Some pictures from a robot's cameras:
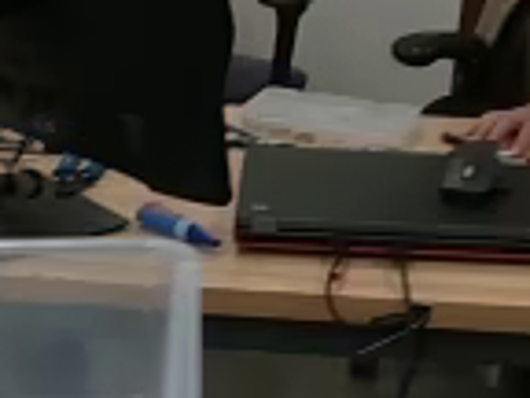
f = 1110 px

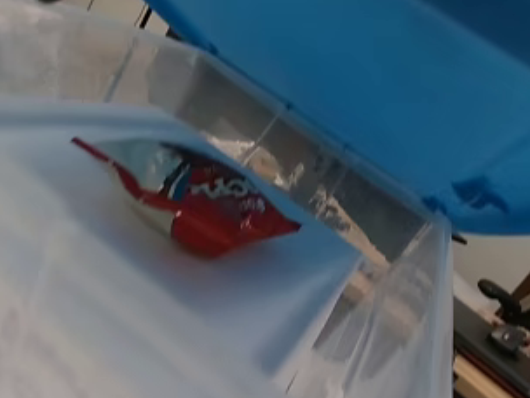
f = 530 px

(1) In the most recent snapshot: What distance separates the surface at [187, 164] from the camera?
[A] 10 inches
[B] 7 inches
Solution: A
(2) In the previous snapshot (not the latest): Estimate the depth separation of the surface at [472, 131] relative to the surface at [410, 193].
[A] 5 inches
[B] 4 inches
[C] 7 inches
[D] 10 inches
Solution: D
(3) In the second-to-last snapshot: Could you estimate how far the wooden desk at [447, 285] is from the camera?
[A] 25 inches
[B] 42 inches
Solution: B
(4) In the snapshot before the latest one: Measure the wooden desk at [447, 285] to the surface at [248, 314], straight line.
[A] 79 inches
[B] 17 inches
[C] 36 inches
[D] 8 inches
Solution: D
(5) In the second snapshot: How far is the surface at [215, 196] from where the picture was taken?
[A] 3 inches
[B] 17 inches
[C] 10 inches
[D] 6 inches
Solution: C
